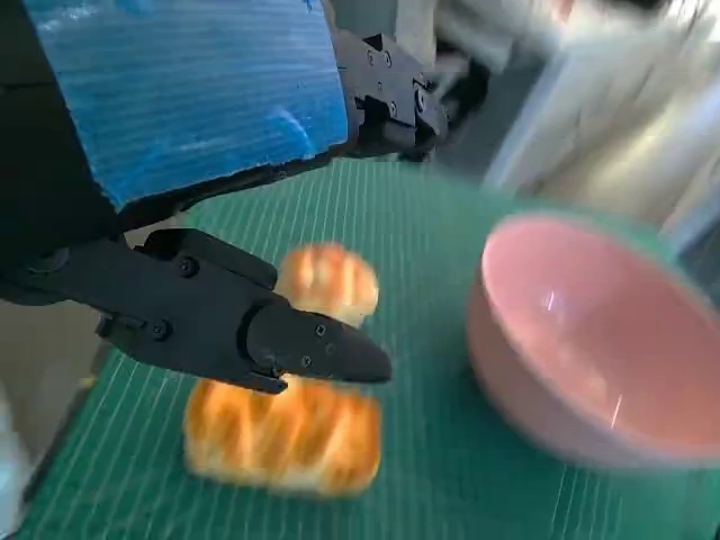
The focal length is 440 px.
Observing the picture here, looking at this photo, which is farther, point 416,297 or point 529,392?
point 416,297

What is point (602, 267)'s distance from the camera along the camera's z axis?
0.376m

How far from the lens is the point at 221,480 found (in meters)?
0.241

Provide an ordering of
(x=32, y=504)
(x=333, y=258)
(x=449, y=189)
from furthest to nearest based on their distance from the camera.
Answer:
(x=449, y=189)
(x=333, y=258)
(x=32, y=504)

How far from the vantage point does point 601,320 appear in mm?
381

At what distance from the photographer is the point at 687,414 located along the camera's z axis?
29.5cm

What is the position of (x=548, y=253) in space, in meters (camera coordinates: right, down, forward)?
(0.160, -0.016, 0.370)

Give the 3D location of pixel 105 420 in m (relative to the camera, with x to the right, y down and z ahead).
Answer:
(-0.142, 0.083, 0.245)

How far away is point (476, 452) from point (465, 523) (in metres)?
0.048

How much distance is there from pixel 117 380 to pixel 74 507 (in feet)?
0.228

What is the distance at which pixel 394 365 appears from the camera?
1.082ft

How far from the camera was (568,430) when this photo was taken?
0.792 feet

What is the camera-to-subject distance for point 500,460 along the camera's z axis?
11.85 inches

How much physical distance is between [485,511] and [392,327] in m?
0.142

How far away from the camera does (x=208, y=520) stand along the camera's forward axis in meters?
0.227

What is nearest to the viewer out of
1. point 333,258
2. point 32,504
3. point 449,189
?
point 32,504

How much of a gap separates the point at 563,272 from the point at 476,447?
172mm

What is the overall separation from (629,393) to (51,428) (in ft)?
1.282

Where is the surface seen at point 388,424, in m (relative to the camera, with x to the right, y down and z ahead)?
(0.020, 0.102, 0.296)

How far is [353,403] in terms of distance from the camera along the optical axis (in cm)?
23.4

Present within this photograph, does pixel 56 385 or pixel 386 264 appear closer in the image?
pixel 56 385

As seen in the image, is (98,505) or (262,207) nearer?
(98,505)

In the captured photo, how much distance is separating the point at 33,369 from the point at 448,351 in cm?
27.8
